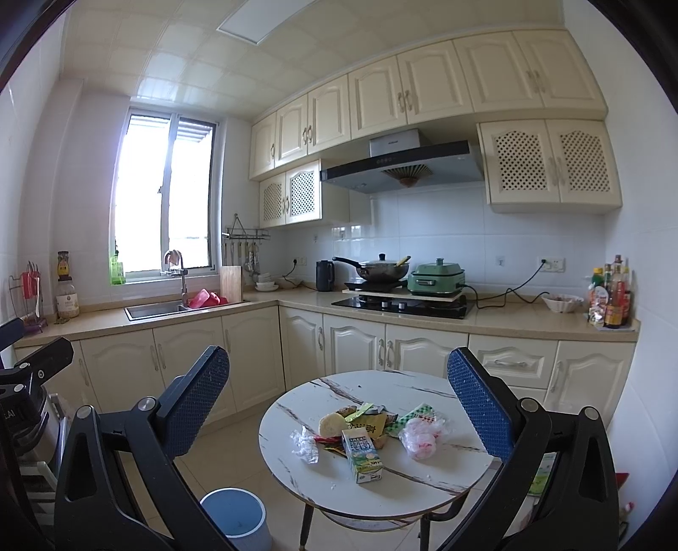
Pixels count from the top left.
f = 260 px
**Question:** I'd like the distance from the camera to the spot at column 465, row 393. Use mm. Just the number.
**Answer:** 96

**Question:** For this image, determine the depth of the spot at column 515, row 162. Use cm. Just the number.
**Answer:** 93.8

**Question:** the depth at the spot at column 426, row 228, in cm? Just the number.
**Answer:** 159.8

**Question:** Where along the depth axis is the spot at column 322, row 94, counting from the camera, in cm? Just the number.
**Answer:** 150.8

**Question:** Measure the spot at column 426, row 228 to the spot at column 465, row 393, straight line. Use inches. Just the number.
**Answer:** 64.0

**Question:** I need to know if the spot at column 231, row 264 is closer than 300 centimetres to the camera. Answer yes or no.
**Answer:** Yes

